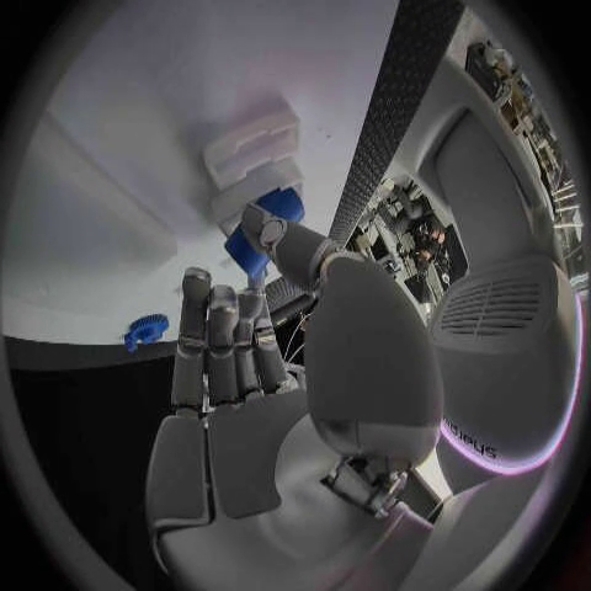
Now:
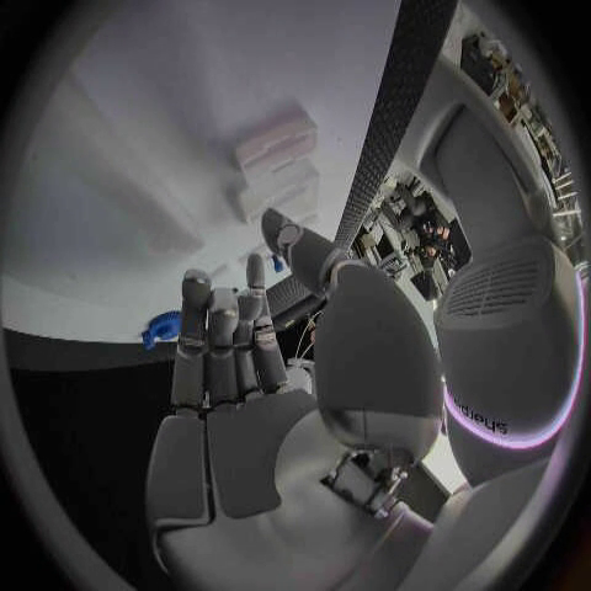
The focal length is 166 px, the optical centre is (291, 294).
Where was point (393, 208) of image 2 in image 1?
[389, 210]
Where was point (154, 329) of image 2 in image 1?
[135, 332]
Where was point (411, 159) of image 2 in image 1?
[411, 162]
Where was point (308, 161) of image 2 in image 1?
[291, 161]
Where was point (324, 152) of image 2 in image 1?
[310, 150]
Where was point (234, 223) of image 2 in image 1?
[208, 228]
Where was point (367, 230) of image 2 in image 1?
[362, 231]
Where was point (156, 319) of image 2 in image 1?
[137, 322]
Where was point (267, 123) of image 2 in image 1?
[239, 117]
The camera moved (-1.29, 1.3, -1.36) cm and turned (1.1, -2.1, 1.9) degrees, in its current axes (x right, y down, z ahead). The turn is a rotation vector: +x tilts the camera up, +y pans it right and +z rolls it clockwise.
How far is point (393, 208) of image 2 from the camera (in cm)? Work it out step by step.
In image 1: (389, 210)
Lens distortion: too large to triangulate
Estimated depth ≈ 198.2 cm
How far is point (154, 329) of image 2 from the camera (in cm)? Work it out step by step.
In image 1: (135, 332)
Lens distortion: too large to triangulate
Estimated depth ≈ 19.5 cm
